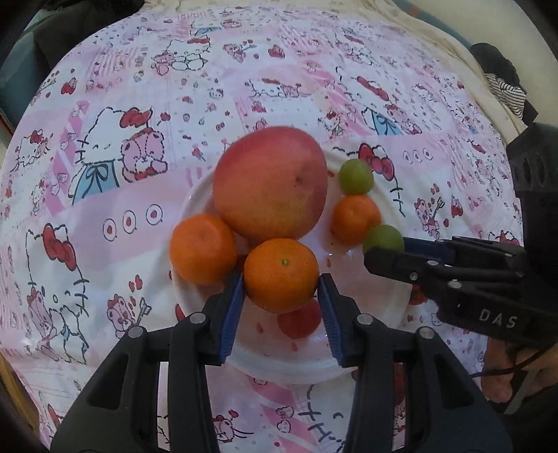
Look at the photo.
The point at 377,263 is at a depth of 4.9 inches.
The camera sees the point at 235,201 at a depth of 4.7 inches.
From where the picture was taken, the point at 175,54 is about 8.6 inches away.
